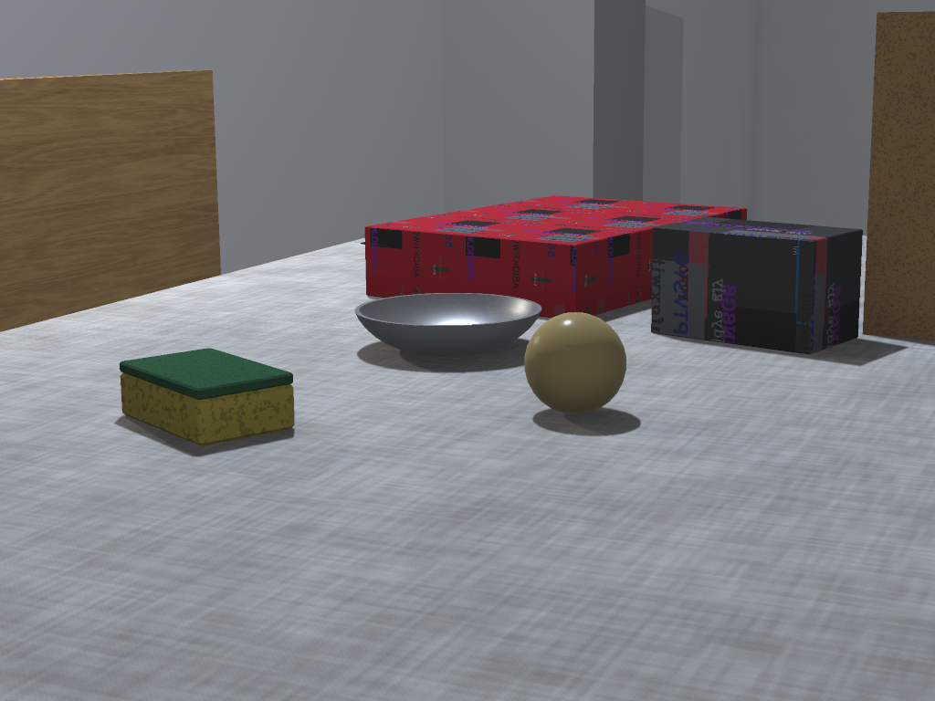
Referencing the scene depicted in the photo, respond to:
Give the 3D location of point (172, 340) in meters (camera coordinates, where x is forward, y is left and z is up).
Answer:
(1.073, 0.206, 0.007)

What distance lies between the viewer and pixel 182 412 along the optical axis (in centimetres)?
80.6

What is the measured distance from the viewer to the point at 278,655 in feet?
1.734

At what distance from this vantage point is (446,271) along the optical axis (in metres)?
1.196

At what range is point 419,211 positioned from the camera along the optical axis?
470.8 centimetres

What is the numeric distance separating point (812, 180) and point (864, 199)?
0.233 meters

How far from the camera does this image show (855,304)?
1051 mm

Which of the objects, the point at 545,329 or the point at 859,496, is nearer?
the point at 859,496

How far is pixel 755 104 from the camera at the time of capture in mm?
5514

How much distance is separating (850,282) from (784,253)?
0.064 meters

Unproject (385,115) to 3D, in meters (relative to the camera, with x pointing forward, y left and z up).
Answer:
(4.579, 0.244, 0.701)

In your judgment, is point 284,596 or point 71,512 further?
point 71,512

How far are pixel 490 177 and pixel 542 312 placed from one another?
9.538ft

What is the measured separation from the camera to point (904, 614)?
1.839 feet

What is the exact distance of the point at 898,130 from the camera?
1036 mm

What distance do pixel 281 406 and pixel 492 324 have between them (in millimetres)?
200

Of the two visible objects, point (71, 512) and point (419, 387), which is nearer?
point (71, 512)
